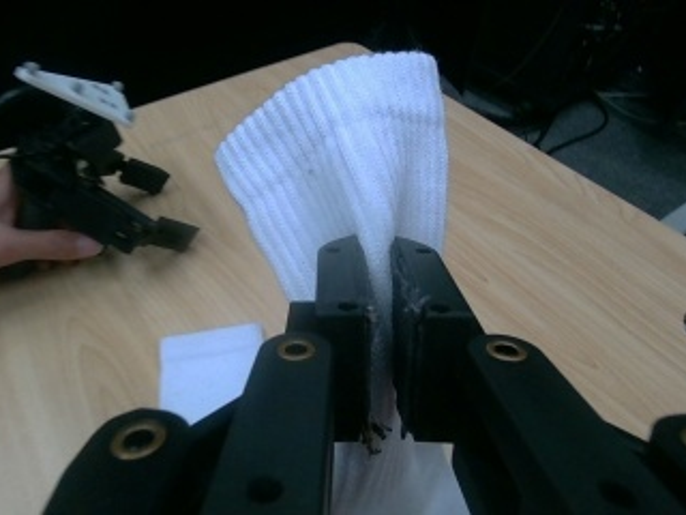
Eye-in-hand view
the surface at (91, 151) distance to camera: 0.316 m.
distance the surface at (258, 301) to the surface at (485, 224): 0.218 m.
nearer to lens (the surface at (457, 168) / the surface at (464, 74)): The surface at (457, 168).
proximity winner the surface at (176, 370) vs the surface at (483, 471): The surface at (483, 471).
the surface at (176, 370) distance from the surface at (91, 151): 0.163 m.
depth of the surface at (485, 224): 0.431 m.
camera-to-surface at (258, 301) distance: 0.360 m.
